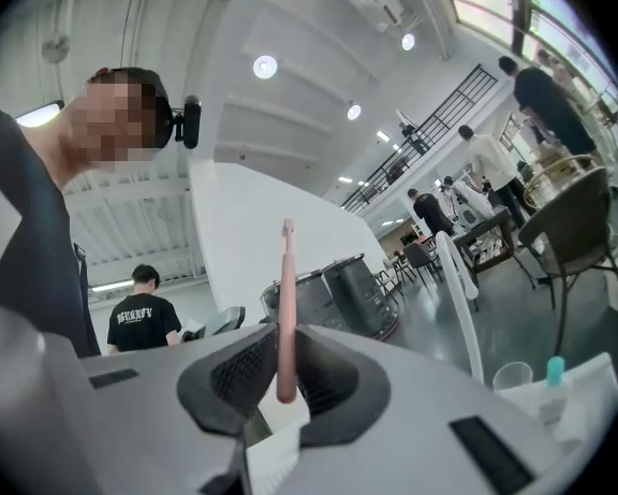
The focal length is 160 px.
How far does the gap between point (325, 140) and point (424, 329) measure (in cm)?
668.5

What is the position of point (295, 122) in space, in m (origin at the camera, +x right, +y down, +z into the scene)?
(-0.360, -4.173, 4.630)

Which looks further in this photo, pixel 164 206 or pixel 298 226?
pixel 298 226

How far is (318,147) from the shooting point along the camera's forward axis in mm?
5906

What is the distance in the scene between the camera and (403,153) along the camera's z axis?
15.477ft

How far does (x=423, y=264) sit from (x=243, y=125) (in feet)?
18.564

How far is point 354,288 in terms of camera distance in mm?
1750

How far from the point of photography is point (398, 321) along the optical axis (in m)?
1.813

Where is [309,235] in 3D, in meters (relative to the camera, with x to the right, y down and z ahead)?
(0.009, -0.183, 2.497)

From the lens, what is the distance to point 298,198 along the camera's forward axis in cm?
304.5

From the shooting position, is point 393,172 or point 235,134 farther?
point 393,172

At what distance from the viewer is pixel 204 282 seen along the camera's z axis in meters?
3.481

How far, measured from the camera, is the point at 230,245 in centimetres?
101.8

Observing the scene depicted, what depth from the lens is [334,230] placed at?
3.007 meters

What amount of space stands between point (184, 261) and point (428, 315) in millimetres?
4262

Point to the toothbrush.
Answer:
(284, 319)

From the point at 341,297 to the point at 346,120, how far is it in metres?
6.153

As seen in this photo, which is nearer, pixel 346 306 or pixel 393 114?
pixel 346 306
